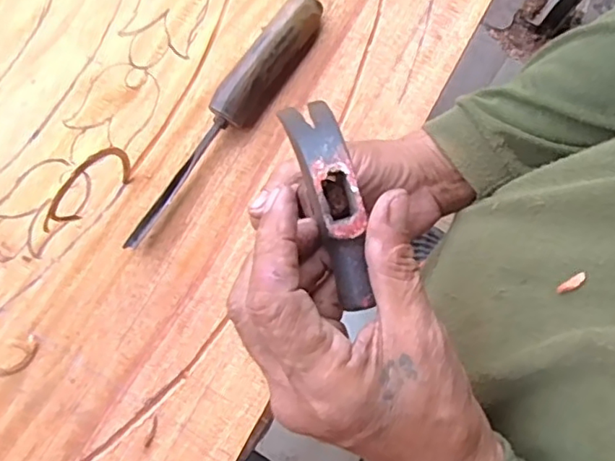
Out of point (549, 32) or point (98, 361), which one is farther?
point (549, 32)

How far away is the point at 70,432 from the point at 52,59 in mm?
298

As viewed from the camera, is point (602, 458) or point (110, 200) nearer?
point (602, 458)

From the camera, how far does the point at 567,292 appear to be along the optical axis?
0.934 ft

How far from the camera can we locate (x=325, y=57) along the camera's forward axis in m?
0.48

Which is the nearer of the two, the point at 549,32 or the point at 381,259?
the point at 381,259

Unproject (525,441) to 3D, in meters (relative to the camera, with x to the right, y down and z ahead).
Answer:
(0.116, 0.113, 0.308)

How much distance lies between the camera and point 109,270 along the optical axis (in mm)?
454

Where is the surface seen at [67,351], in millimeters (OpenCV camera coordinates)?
(-182, 92, 445)

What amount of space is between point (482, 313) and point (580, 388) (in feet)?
0.24

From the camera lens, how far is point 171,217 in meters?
0.46

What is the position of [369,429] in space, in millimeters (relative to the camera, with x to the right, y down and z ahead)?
(26, 82, 239)

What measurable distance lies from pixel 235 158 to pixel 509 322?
0.25 meters

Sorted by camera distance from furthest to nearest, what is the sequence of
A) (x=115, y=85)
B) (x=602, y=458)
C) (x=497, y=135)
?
1. (x=115, y=85)
2. (x=497, y=135)
3. (x=602, y=458)

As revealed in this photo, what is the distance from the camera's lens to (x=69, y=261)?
456 mm

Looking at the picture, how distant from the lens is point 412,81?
1.547 ft

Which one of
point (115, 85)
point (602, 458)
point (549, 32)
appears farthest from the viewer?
point (549, 32)

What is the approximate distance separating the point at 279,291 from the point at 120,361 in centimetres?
26.3

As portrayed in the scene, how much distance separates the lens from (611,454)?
0.793 ft

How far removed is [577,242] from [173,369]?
0.30 metres

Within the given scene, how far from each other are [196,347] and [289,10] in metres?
0.27

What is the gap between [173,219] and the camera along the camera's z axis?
1.506 feet

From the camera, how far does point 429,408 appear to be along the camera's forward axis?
9.67 inches
